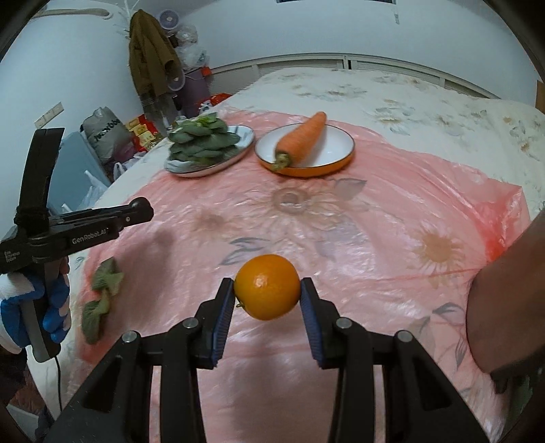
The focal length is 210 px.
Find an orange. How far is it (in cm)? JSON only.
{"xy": [267, 285], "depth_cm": 10.1}
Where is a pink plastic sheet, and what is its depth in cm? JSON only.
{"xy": [392, 237], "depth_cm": 20.4}
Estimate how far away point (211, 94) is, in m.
1.815
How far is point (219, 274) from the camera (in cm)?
21.6
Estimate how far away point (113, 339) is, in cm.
17.6
